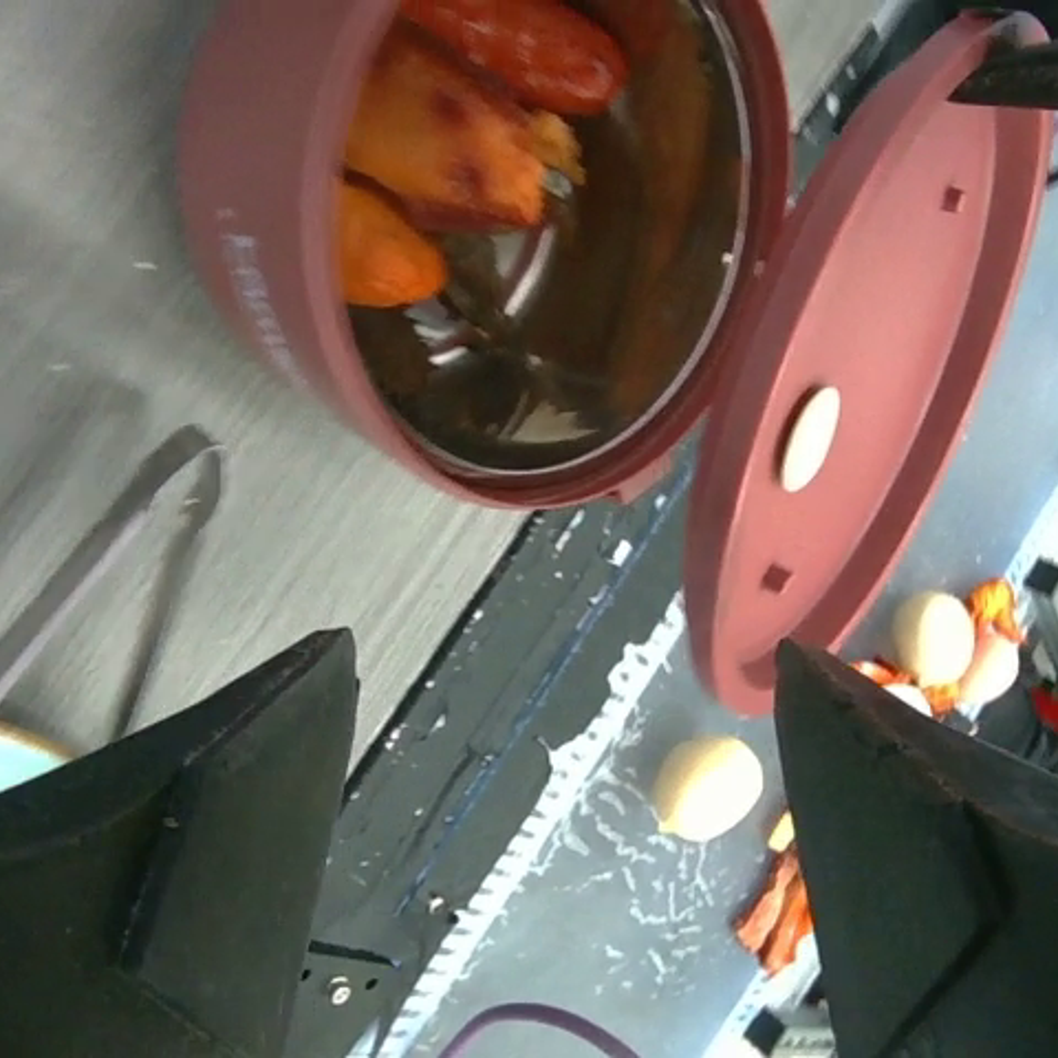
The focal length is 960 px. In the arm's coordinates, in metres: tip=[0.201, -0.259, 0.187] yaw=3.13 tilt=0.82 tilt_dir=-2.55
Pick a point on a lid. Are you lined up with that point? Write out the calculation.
Lid: pixel (858, 397)
Going straight down, the gripper lands at: (197, 419)
Error right in the picture ≈ 0.088 m
Error up in the picture ≈ 0.021 m
Picture right, in the arm's axes = (cos(yaw), sin(yaw)) = (cos(3.13), sin(3.13)) = (-1.000, 0.012)
Picture up, in the arm's axes = (-sin(yaw), cos(yaw)) = (-0.012, -1.000)
Move = error right · picture right + error up · picture up = 0.088 · (-1.000, 0.012) + 0.021 · (-0.012, -1.000) = (-0.088, -0.020) m
New position = tip + move = (0.201, -0.259) + (-0.088, -0.020) = (0.113, -0.279) m
Length of the move = √((-0.088)² + (-0.020)²) = 0.090 m
Lined up (within 0.02 m)? 0.090 ≥ 0.02, so no
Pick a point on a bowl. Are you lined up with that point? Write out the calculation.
Bowl: pixel (285, 265)
Going straight down, the gripper lands at: (197, 419)
Error right in the picture ≈ 0.003 m
Error up in the picture ≈ 0.046 m
Picture right, in the arm's axes = (cos(yaw), sin(yaw)) = (cos(3.13), sin(3.13)) = (-1.000, 0.012)
Picture up, in the arm's axes = (-sin(yaw), cos(yaw)) = (-0.012, -1.000)
Move = error right · picture right + error up · picture up = 0.003 · (-1.000, 0.012) + 0.046 · (-0.012, -1.000) = (-0.004, -0.046) m
New position = tip + move = (0.201, -0.259) + (-0.004, -0.046) = (0.197, -0.305) m
Length of the move = √((-0.004)² + (-0.046)²) = 0.046 m
Lined up (within 0.02 m)? 0.046 ≥ 0.02, so no
